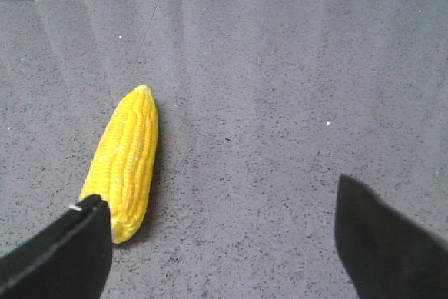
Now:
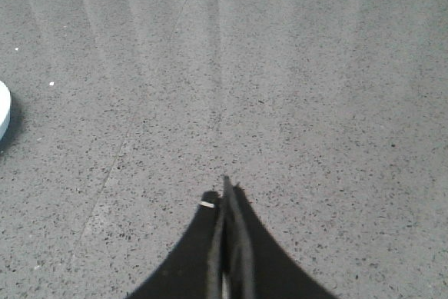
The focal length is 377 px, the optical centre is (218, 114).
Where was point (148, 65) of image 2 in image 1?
[111, 102]
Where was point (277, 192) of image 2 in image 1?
[246, 243]
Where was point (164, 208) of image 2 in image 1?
[130, 269]
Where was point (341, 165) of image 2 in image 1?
[308, 208]
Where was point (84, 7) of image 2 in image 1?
[42, 35]
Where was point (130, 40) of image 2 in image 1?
[92, 73]
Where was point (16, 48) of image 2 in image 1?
out of view
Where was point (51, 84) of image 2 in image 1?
[9, 128]
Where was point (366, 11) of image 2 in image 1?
[328, 34]
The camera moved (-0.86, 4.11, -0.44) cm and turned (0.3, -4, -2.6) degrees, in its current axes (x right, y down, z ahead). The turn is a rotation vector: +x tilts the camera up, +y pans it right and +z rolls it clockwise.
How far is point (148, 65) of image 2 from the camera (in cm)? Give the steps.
Match in image 1: (111, 102)
Lens distortion: small
With the camera's turn undone = (111, 102) rotated by (-0.3, 4, 2.6) degrees = (140, 100)
Parallax in y = 100 − 65 = 35 px
Pixels from centre = 100 − 114 = -14 px
Depth = (focal length × move down − pixels from centre × move ahead) / parallax = (377 × 4.11 − (-14) × (-0.44)) / 35 = (1549.47 − 6.16) / 35 = 1543.31 / 35 = 44.1 cm
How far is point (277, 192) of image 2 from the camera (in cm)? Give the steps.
Match in image 1: (246, 243)
Lens distortion: small
With the camera's turn undone = (246, 243) rotated by (-0.3, 4, 2.6) degrees = (267, 248)
Parallax in y = 248 − 192 = 56 px
Pixels from centre = 248 − 114 = 134 px
Depth = (focal length × move down − pixels from centre × move ahead) / parallax = (377 × 4.11 − 134 × (-0.44)) / 56 = (1549.47 − (-58.96)) / 56 = 1608.43 / 56 = 28.7 cm
